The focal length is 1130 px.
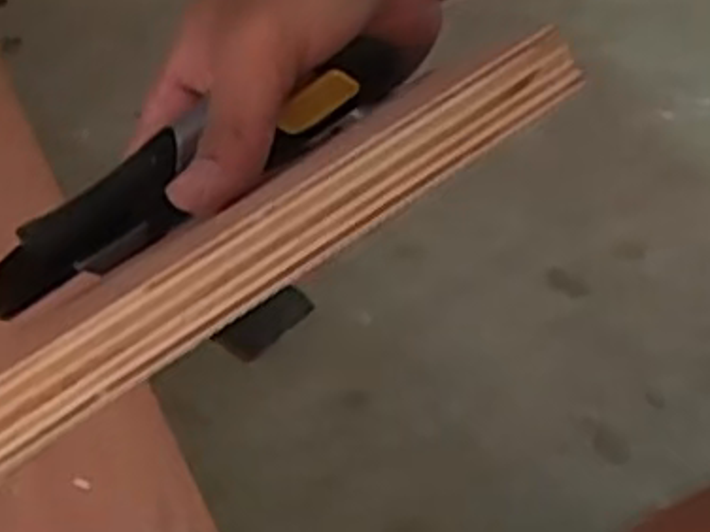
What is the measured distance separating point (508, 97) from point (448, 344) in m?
0.554

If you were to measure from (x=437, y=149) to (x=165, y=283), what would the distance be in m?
0.083

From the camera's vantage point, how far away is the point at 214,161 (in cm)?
33.8

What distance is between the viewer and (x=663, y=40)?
1.143 m

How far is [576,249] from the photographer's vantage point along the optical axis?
0.964 meters

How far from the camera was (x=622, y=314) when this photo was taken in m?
0.919

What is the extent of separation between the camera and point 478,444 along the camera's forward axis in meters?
0.811

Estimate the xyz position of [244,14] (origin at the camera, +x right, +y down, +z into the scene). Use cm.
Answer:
(-3.4, -7.8, 34.3)

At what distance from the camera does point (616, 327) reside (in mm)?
906

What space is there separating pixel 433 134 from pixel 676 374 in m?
0.621

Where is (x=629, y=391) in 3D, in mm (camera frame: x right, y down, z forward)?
(196, 89, 871)

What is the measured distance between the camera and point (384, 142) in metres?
0.308

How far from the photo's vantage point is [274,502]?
0.745 meters

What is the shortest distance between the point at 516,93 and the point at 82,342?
13.8 centimetres

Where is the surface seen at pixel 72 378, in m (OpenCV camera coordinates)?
(-0.070, 0.028, 0.276)

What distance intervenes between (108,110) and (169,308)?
0.721 metres

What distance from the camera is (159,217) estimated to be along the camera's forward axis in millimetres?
360

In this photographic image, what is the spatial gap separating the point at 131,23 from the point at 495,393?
50.8 centimetres
